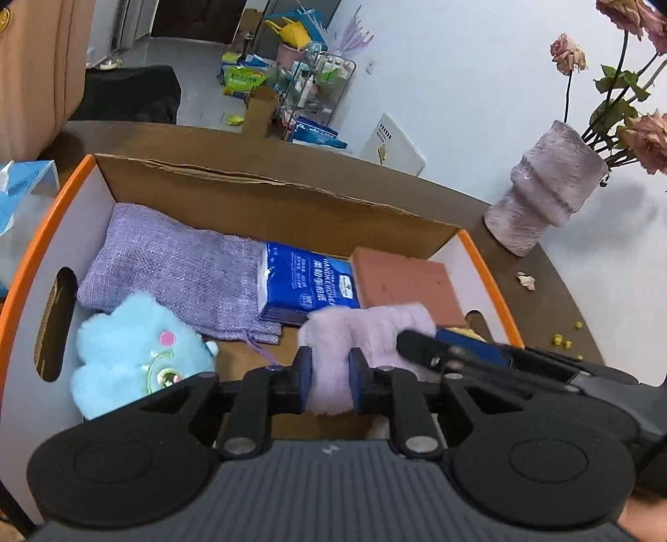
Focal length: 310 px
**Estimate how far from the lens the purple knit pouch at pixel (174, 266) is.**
~7 in

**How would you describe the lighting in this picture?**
Bright and fairly even

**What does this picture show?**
A black gripper reaches over an open box holding soft items and small packages, on a table with a vase of flowers beside it.

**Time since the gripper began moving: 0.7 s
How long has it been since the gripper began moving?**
It has been 0.7 seconds since the gripper began moving.

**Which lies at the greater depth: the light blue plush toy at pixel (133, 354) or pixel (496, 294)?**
pixel (496, 294)

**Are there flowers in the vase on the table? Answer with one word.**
Yes

